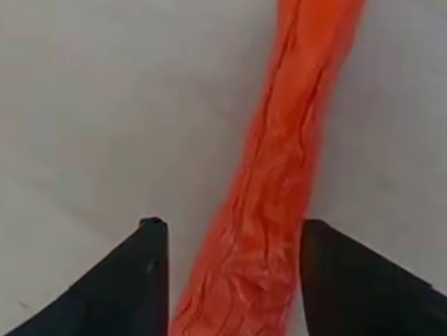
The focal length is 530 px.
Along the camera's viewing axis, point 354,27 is 0.113m out.
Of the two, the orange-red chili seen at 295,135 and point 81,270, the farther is point 81,270.
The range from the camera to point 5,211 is 0.149m.
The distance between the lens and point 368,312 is 0.077m.
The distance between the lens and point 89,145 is 0.140m.
